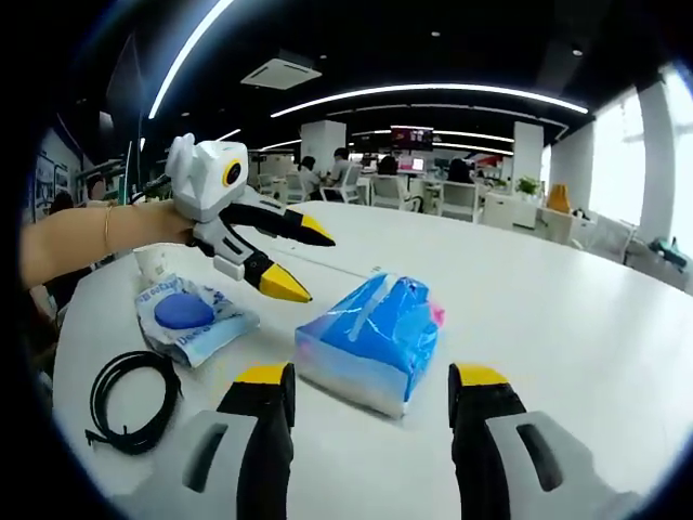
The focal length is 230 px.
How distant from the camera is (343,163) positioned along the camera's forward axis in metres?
2.630

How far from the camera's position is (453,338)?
0.236m

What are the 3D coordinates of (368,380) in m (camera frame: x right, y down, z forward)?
(0.001, 0.081, 0.145)

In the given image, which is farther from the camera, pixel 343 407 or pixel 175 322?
pixel 175 322

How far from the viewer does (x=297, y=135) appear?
13.941ft

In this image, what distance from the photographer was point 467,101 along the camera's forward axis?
3.012 meters

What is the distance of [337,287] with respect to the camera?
0.337m

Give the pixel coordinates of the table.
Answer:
[563, 314]

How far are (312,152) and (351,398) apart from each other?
15.818ft

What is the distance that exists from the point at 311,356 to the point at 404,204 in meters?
2.387

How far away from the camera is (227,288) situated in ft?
1.032

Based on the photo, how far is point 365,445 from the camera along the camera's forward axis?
12.5cm

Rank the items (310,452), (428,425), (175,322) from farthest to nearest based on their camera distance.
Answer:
(175,322)
(428,425)
(310,452)

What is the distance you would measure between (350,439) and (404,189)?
8.226ft

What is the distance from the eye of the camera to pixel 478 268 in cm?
42.0

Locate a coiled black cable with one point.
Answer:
(136,394)

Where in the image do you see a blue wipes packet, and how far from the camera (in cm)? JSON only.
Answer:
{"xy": [190, 320], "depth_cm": 20.1}

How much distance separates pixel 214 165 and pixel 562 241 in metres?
2.723

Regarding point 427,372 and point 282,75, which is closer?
point 427,372

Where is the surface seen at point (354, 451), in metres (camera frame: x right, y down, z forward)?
(-0.009, 0.131, 0.121)
